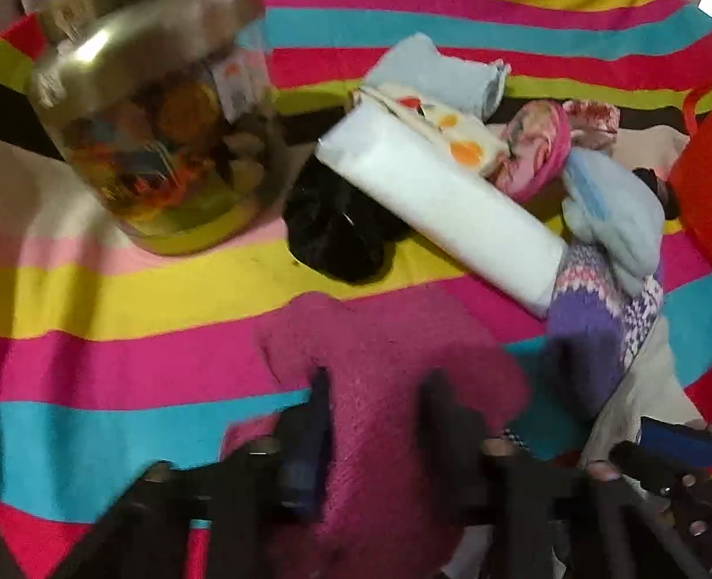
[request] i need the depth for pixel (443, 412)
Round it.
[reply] Its depth is about 4 in.
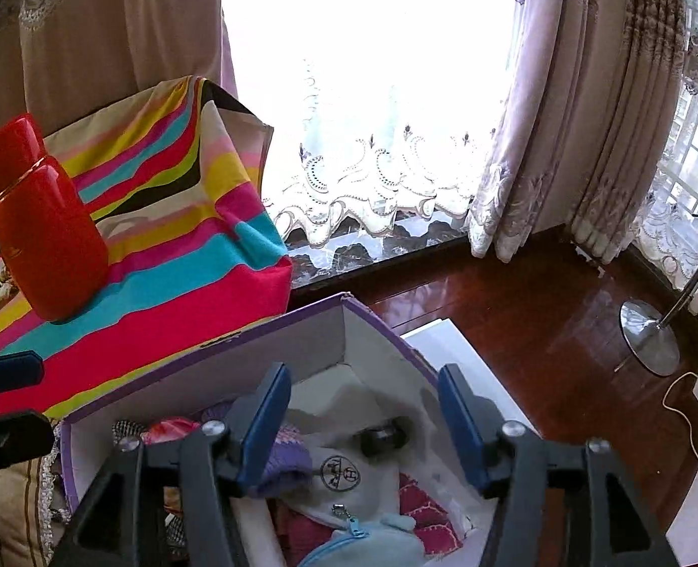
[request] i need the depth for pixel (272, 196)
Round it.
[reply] Its depth is about 33 in.
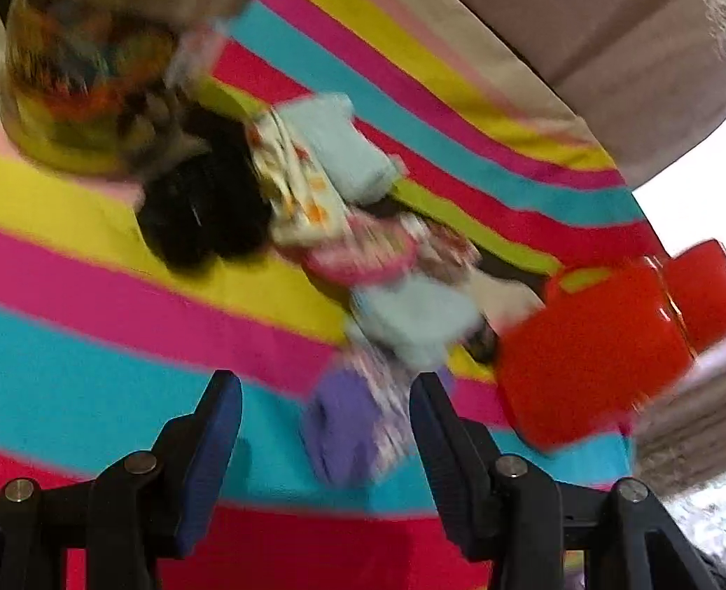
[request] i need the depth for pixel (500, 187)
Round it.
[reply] Its depth is about 23 in.
